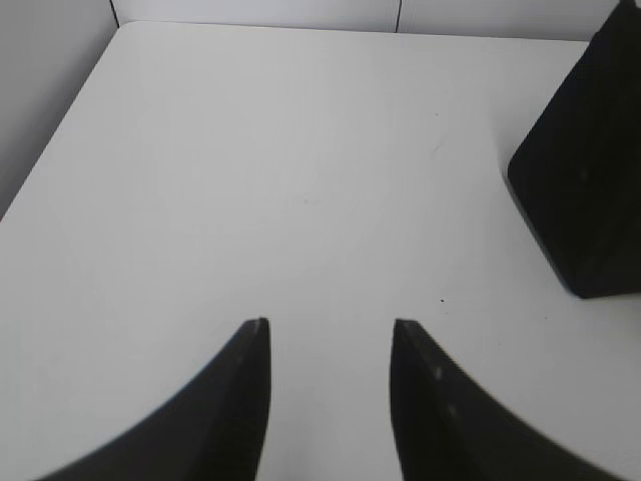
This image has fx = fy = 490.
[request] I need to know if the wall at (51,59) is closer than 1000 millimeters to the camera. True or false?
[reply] true
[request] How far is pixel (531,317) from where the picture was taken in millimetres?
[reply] 397
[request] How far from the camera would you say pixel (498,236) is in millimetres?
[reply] 452
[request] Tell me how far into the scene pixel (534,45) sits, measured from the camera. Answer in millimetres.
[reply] 699
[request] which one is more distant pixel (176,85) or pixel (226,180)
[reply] pixel (176,85)
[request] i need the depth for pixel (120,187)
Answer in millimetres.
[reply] 468
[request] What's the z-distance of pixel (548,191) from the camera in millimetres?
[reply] 434
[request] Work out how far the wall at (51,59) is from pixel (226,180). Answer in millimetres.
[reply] 254
